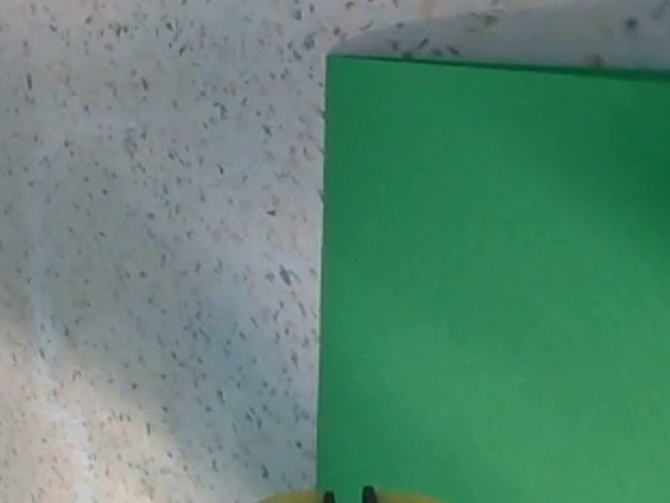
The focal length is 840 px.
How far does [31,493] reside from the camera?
36.3 cm

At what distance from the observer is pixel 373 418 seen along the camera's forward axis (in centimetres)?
18.8

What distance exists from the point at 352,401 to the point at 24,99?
17.5cm

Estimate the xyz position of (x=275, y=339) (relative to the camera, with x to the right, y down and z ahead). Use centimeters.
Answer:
(-1.6, 2.3, 21.9)

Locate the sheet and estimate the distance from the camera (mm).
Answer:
(527, 298), 150 mm

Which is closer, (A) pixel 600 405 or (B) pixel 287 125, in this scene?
(A) pixel 600 405

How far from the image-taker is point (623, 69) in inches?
5.41

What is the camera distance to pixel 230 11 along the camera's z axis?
0.673ft

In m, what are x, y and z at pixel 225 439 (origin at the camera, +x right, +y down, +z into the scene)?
(-0.032, 0.055, 0.246)

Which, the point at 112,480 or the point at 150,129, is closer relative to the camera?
the point at 150,129

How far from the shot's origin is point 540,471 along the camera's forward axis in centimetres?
15.6

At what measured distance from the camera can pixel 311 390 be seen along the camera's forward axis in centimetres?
21.3

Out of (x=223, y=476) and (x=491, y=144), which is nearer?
(x=491, y=144)

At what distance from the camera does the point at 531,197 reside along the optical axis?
145 mm

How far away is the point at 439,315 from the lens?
166mm

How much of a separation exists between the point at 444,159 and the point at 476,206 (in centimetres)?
1.1

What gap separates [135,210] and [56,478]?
0.144 metres
